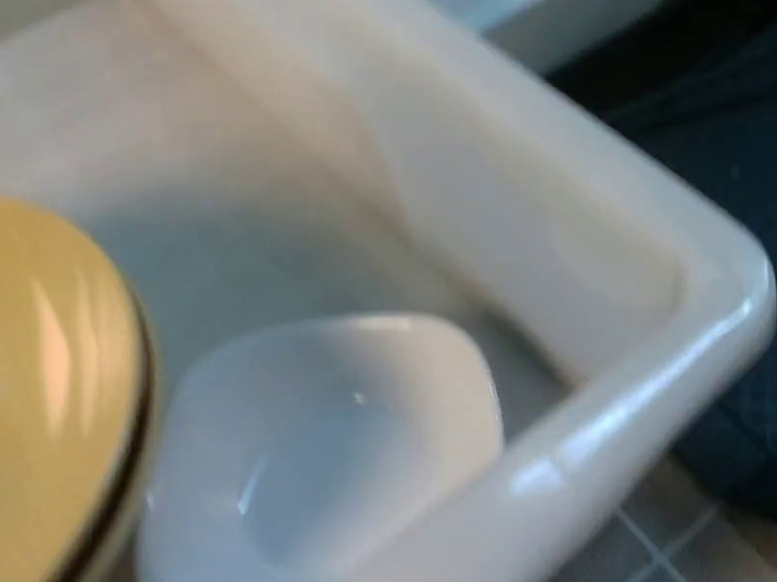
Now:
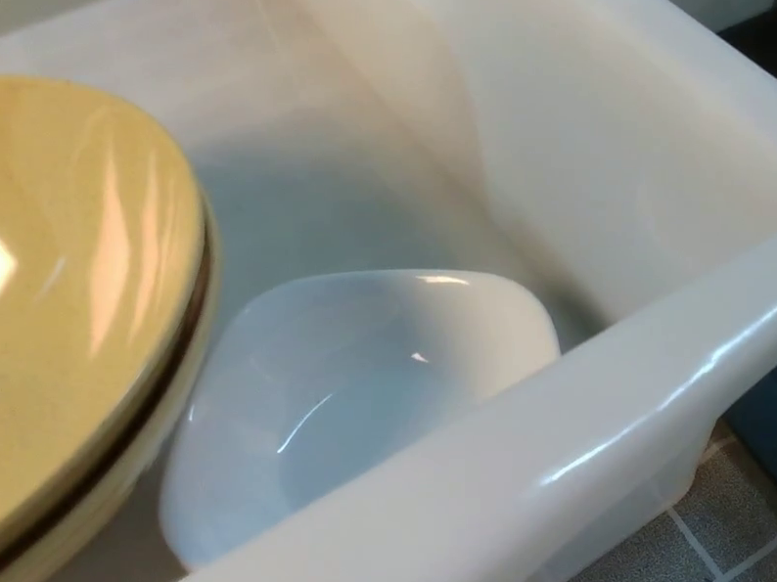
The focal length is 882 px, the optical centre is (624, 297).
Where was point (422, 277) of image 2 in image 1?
[359, 326]
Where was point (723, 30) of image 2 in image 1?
[617, 29]
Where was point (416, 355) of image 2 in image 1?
[356, 396]
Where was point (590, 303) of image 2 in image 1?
[521, 328]
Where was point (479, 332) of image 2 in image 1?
[417, 370]
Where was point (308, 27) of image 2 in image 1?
[208, 62]
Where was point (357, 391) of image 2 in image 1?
[309, 439]
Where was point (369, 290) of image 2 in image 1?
[306, 342]
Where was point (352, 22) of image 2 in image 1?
[252, 62]
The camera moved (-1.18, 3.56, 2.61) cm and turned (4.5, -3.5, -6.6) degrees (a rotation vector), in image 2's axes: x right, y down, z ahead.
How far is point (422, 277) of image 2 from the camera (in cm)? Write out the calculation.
Same point in image 1: (359, 326)
Lens distortion: small
Without the rotation = (359, 326) rotated by (-4.5, 3.5, 6.6) degrees = (410, 367)
Shift in y = 367 - 277 = 90 px
Pixels from centre = 367 - 297 = 70 px
Depth = (focal length · move down - pixels from centre · move ahead) / shift = (882 · 3.56 - 70 · 2.61) / 90 = (3139.92 - 182.7) / 90 = 2957.22 / 90 = 32.9 cm
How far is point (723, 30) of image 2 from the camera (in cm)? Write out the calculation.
Same point in image 1: (617, 29)
Lens distortion: small
Without the rotation = (617, 29) rotated by (-4.5, 3.5, 6.6) degrees = (697, 106)
Shift in y = 106 - 30 = 76 px
Pixels from centre = 106 - 297 = -191 px
Depth = (focal length · move down - pixels from centre · move ahead) / shift = (882 · 3.56 - (-191) · 2.61) / 76 = (3139.92 - (-498.51)) / 76 = 3638.43 / 76 = 47.9 cm
